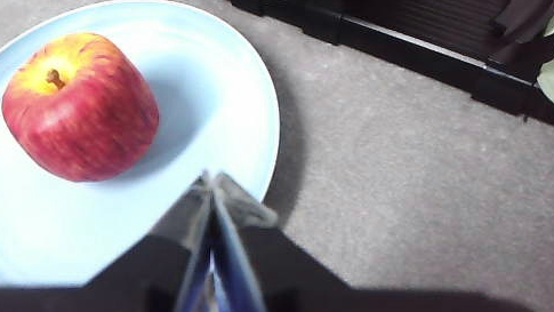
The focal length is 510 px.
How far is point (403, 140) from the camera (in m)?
0.267
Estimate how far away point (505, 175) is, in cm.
24.7
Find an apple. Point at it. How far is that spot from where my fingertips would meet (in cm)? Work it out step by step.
Where the fingertips would meet: pixel (213, 187), depth ≈ 13.4 cm
Apple: pixel (79, 105), depth ≈ 23.1 cm
Forward = object depth − fingertip depth = 23.1 − 13.4 = 9.7 cm
Right of the fingertips ≈ -6.0 cm
Down from the fingertips ≈ -1.8 cm
Straight-line distance = √(forward² + right² + down²) = √(9.7² + (-6.0)² + (-1.8)²) = 11.5 cm
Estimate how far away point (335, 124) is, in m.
0.280
